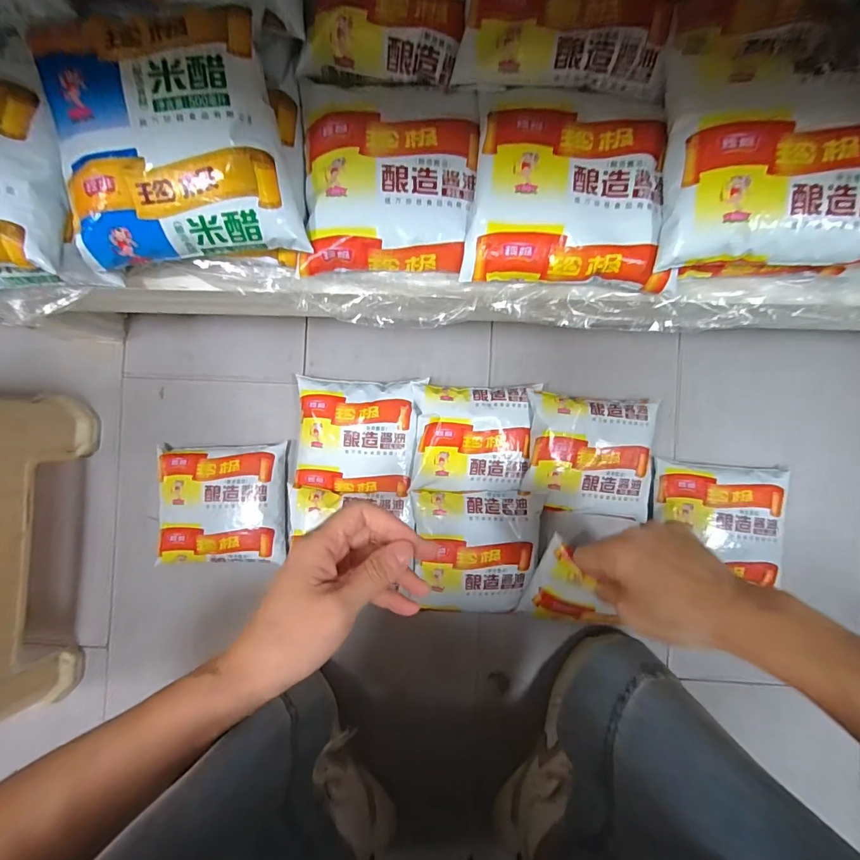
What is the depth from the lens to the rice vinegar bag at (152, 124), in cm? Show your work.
Opposite edges: (132, 14), (191, 258)
Real size across the view ~ 14.4 cm
Size in the image = sqrt((191 - 132)**2 + (258 - 14)**2) = 251 px
Focal length ~ 440 px
Depth = focal length * real size / size in the image = 440 * 14.4 / 251 = 25.2 cm
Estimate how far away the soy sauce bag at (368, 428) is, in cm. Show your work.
Opposite edges: (297, 438), (416, 437)
Real size across the view ~ 12.6 cm
Size in the image = sqrt((416 - 297)**2 + (438 - 437)**2) = 119 px
Depth = focal length * real size / size in the image = 440 * 12.6 / 119 = 46.6 cm
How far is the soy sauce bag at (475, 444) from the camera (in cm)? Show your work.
Opposite edges: (417, 437), (531, 437)
Real size across the view ~ 12.0 cm
Size in the image = 531 - 417 = 114 px
Depth = focal length * real size / size in the image = 440 * 12.0 / 114 = 46.3 cm
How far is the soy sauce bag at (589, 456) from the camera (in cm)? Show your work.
Opposite edges: (530, 450), (652, 462)
Real size across the view ~ 12.8 cm
Size in the image = sqrt((652 - 530)**2 + (462 - 450)**2) = 123 px
Depth = focal length * real size / size in the image = 440 * 12.8 / 123 = 45.8 cm
